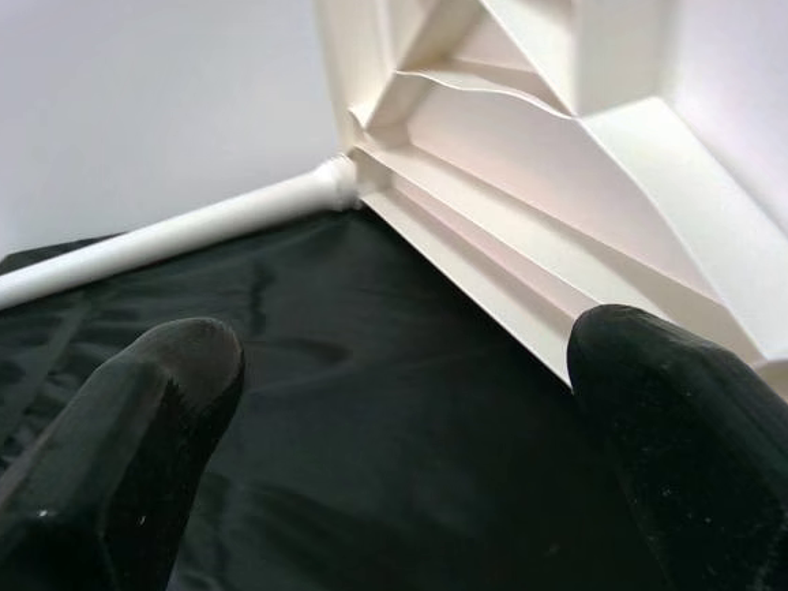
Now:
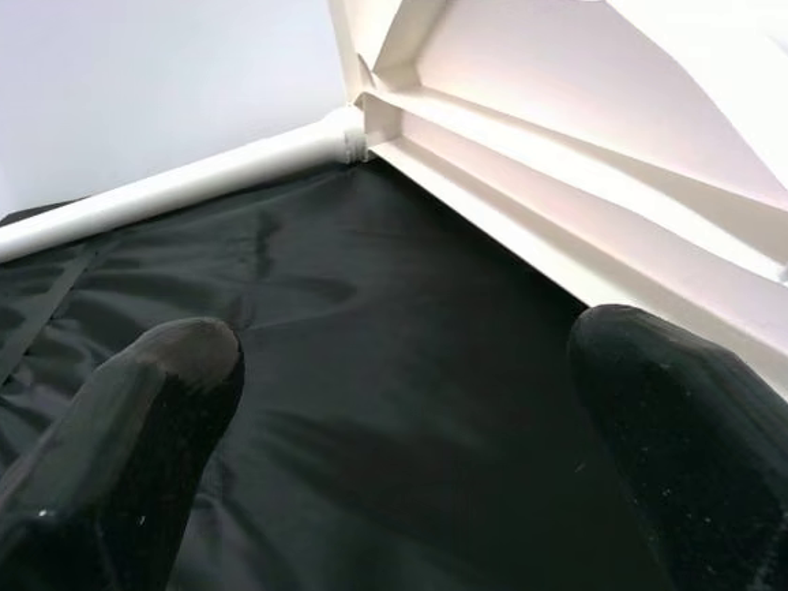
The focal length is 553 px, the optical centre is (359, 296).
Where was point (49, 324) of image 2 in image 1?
[48, 379]
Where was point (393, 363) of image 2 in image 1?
[383, 435]
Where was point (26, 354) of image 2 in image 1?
[26, 412]
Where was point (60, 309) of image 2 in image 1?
[59, 363]
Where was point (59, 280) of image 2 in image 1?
[58, 331]
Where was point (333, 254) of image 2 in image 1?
[326, 312]
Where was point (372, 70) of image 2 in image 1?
[364, 129]
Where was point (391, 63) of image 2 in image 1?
[383, 123]
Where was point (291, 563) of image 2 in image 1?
out of view
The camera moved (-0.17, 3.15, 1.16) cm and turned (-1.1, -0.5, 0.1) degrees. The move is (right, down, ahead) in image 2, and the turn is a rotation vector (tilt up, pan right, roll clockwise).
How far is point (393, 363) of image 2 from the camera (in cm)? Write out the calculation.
In image 1: (383, 435)
Lens distortion: small
Without the rotation = (383, 435) rotated by (1.1, 0.5, -0.1) degrees = (388, 424)
Disparity in y = 424 − 363 = 61 px
Pixels from centre = 424 − 296 = 128 px
Depth = (focal length × move down − pixels from centre × move ahead) / disparity = (553 × 3.15 − 128 × 1.16) / 61 = (1741.95 − 148.48) / 61 = 1593.47 / 61 = 26.1 cm
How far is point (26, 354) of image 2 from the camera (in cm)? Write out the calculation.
In image 1: (26, 412)
Lens distortion: small
Without the rotation = (26, 412) rotated by (1.1, 0.5, -0.1) degrees = (34, 401)
Disparity in y = 401 − 354 = 47 px
Pixels from centre = 401 − 296 = 105 px
Depth = (focal length × move down − pixels from centre × move ahead) / disparity = (553 × 3.15 − 105 × 1.16) / 47 = (1741.95 − 121.8) / 47 = 1620.15 / 47 = 34.5 cm
